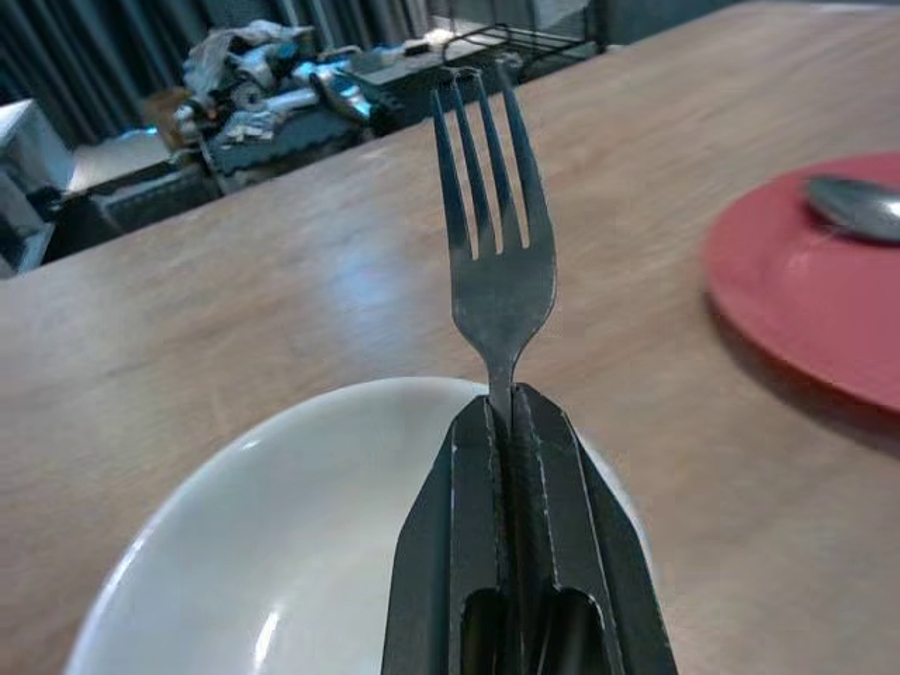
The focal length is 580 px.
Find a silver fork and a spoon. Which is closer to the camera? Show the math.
Silver fork: at (504, 288), depth ≈ 12.2 cm
Spoon: at (861, 207), depth ≈ 26.7 cm
Depths: 12.2 < 26.7
Closer to the camera: silver fork
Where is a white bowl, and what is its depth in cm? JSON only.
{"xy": [258, 573], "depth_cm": 17.6}
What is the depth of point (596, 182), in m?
0.39
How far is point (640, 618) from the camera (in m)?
0.07
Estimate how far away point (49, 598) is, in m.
0.21
